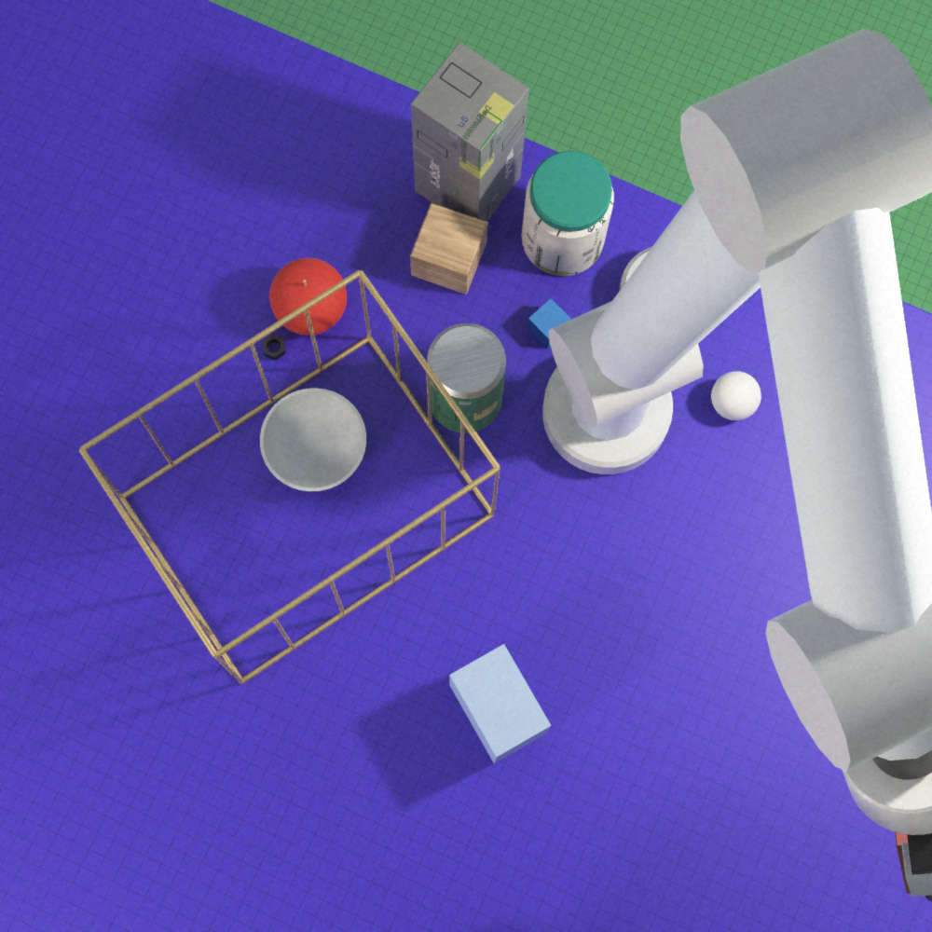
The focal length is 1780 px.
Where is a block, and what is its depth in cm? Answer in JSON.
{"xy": [546, 321], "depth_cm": 159.2}
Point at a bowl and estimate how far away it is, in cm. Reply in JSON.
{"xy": [312, 439], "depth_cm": 158.9}
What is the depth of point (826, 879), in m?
1.509
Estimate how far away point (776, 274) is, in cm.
85.8
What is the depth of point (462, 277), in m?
1.583
